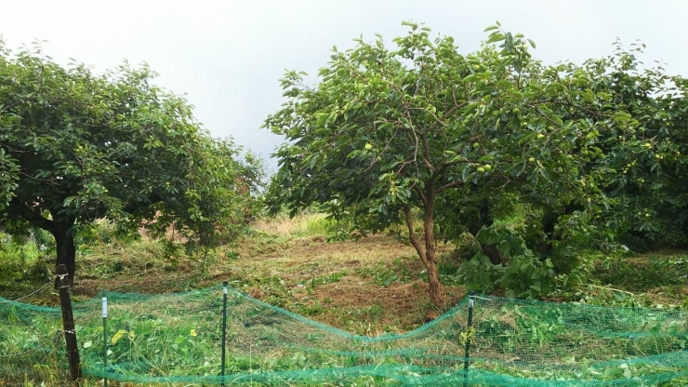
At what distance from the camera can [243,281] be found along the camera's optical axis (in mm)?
8172

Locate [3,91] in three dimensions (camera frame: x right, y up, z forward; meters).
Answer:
(-3.97, 1.19, 6.18)

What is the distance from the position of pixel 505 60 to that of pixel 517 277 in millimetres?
2383

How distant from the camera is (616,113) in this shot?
14.2 feet

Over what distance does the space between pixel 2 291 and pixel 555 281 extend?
7.60 m

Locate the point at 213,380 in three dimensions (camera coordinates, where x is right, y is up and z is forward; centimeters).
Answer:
(-92, -131, 372)

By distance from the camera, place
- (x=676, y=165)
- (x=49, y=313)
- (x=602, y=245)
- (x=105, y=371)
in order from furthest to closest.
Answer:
(x=676, y=165) → (x=602, y=245) → (x=49, y=313) → (x=105, y=371)

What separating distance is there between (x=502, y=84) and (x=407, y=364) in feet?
7.28

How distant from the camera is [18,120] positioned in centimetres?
605

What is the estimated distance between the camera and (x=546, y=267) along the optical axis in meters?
5.39

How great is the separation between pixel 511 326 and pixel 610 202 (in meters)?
1.77

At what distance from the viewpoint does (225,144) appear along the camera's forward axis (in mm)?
8227

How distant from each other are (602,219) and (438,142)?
3.92m

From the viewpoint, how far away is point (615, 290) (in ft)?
18.7

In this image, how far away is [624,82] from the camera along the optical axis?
7.96 m

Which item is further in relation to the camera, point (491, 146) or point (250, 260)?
point (250, 260)

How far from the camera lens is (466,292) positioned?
6094mm

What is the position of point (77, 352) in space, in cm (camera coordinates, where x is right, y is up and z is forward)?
(-196, -117, 390)

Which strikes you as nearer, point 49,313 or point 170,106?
point 49,313

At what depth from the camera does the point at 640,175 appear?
7504 mm

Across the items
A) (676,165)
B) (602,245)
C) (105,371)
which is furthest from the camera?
(676,165)

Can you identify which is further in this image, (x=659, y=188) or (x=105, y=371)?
(x=659, y=188)

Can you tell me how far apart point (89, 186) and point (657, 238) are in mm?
9363
